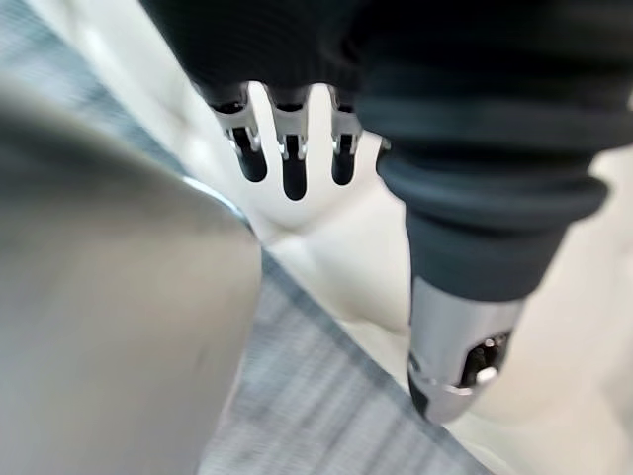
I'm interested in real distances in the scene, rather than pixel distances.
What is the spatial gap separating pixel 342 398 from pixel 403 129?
714 millimetres

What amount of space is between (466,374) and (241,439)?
2.053 feet

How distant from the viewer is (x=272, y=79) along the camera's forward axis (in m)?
0.076

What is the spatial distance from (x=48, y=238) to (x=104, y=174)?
0.143ft

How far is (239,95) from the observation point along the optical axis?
11.1 centimetres

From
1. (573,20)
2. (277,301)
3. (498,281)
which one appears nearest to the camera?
(573,20)

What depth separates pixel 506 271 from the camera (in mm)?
61

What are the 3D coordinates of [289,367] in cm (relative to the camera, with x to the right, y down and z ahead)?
(-7.4, 25.1, 62.1)

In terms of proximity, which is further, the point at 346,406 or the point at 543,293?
the point at 346,406

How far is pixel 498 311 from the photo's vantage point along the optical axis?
0.220ft

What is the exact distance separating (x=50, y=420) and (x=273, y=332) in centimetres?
48.7

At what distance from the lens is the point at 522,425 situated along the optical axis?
0.386 meters

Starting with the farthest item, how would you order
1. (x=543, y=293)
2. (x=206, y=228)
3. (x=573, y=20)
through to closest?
(x=543, y=293), (x=206, y=228), (x=573, y=20)

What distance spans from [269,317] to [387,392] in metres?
0.353

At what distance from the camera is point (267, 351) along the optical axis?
1.978ft

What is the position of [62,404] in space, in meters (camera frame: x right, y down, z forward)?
(-0.123, 0.074, 0.139)

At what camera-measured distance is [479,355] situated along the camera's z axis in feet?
0.241

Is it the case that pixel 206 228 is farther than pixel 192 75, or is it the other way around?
pixel 206 228

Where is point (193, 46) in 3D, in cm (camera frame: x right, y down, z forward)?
(-3.0, -4.5, 6.8)

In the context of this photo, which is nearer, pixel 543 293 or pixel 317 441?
pixel 543 293

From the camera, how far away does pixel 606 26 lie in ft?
0.135

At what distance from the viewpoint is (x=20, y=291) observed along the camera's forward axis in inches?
4.04

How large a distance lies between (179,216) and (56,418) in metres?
0.123
